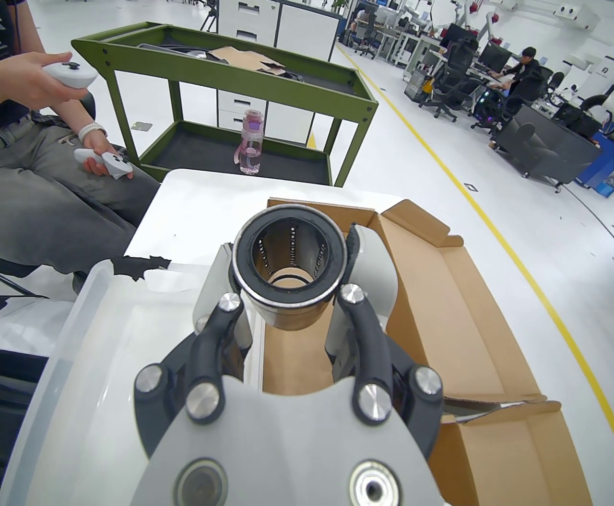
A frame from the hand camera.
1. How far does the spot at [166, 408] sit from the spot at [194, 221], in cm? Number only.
42.8
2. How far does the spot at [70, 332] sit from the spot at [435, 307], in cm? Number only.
46.7
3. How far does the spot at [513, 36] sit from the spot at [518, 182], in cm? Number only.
352.6
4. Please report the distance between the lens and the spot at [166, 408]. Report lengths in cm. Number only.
6.3
